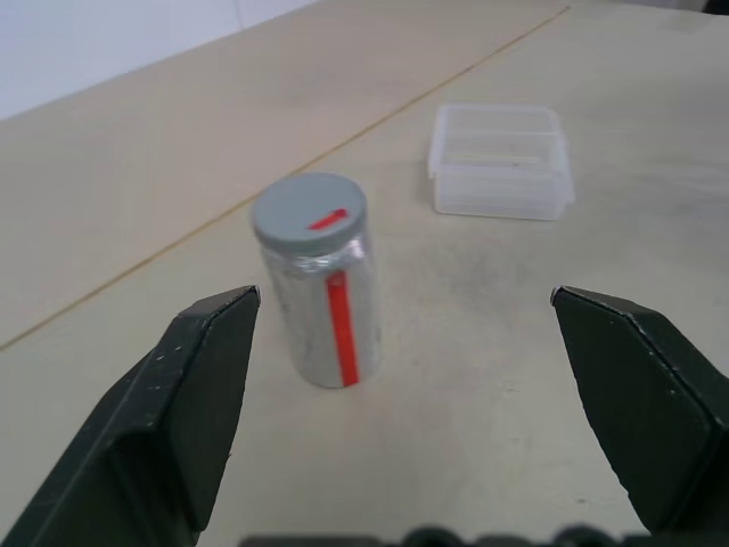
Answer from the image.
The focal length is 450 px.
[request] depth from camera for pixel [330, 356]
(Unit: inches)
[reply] Pixel [330, 356] sits about 8.6 inches away.
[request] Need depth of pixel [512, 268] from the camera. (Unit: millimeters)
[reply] The camera is 286 millimeters from pixel [512, 268].
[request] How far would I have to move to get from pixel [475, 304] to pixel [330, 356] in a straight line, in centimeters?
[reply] Just about 9.8 centimeters.
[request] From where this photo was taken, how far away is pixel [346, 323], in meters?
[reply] That's 0.208 meters.
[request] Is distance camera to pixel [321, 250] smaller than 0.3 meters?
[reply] Yep
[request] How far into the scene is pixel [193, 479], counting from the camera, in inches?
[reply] About 2.6 inches from the camera.
